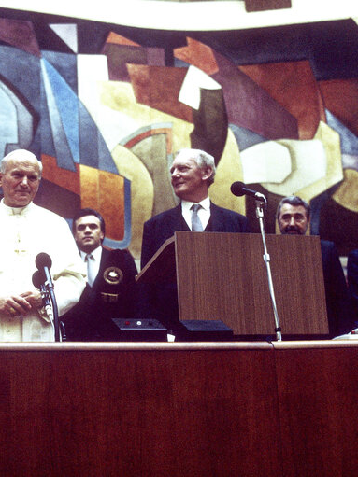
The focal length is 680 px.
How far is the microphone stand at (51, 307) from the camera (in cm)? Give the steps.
Edge pixels: (43, 272), (59, 341)
Real size across the line of sight ≈ 22.8 cm
Size in the image = √((59 − 43)² + (341 − 272)²) = 71 px
Depth = focal length × real size / size in the image = 680 × 22.8 / 71 = 218.4 cm
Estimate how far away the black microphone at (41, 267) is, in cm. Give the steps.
Edge pixels: (40, 252), (40, 288)
Real size across the line of sight ≈ 11.7 cm
Size in the image = 288 − 252 = 36 px
Depth = focal length × real size / size in the image = 680 × 11.7 / 36 = 221.0 cm
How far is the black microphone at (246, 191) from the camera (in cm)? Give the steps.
Edge pixels: (230, 188), (266, 198)
Real size across the line of sight ≈ 15.5 cm
Size in the image = √((266 − 230)² + (198 − 188)²) = 37 px
Depth = focal length × real size / size in the image = 680 × 15.5 / 37 = 284.9 cm
